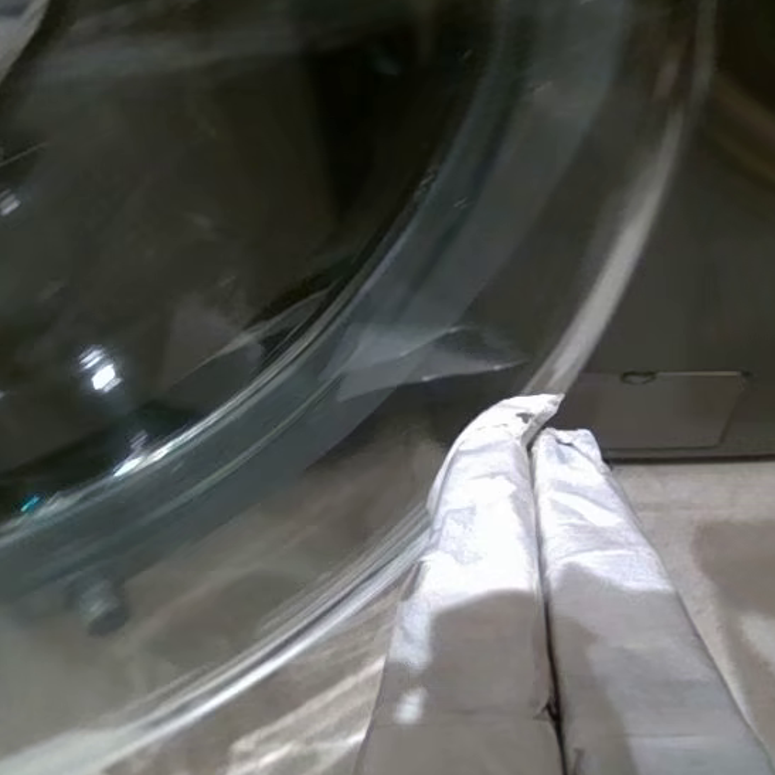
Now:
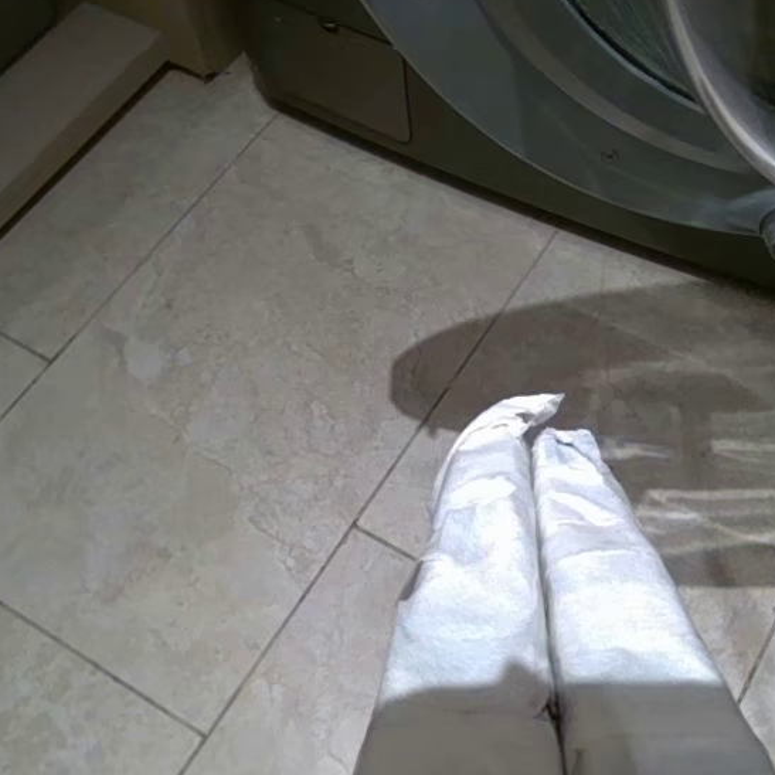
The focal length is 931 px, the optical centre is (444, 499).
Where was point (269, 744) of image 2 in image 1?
out of view
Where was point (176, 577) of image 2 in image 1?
out of view
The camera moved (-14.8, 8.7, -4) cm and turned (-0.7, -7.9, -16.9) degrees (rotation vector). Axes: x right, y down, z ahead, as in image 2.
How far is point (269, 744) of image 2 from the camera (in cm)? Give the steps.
Match in image 1: out of view, so can't triangulate
Depth ≈ 69.2 cm
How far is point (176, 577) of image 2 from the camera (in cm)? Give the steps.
Match in image 1: out of view, so can't triangulate
Depth ≈ 75.2 cm
